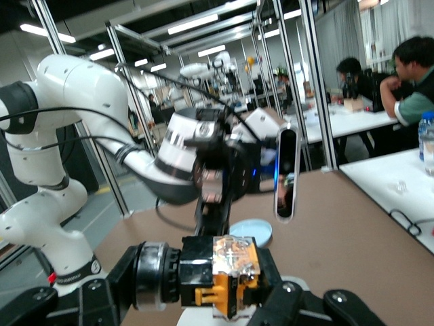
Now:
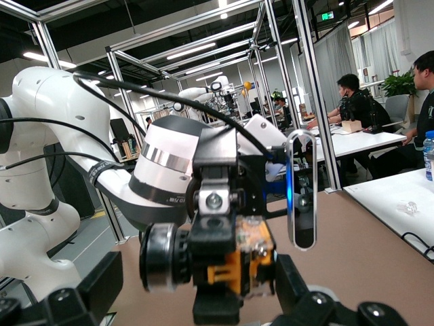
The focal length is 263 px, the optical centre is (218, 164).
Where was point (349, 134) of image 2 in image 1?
[350, 113]
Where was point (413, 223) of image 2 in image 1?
[401, 201]
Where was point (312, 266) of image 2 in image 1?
[304, 239]
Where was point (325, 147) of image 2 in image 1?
[323, 130]
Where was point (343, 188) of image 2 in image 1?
[339, 167]
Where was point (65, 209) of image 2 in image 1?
[75, 185]
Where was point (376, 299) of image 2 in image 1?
[358, 268]
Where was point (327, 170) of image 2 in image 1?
[325, 150]
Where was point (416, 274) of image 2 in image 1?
[396, 247]
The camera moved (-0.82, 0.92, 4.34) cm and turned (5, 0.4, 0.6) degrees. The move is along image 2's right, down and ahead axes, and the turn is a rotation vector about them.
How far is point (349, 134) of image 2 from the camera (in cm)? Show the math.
Match in image 1: (350, 113)
Lens distortion: small
Without the rotation = (350, 113) rotated by (-5, -0.4, -0.6) degrees = (346, 135)
Disparity in x = 346 - 349 = -3 px, too small to triangulate
Depth by eye ≈ 253.7 cm
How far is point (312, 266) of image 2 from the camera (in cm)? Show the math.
Match in image 1: (304, 239)
Lens distortion: small
Without the rotation = (304, 239) rotated by (-5, -0.4, -0.6) degrees = (305, 263)
Disparity in x = 305 - 312 = -7 px, too small to triangulate
Depth by eye ≈ 79.7 cm
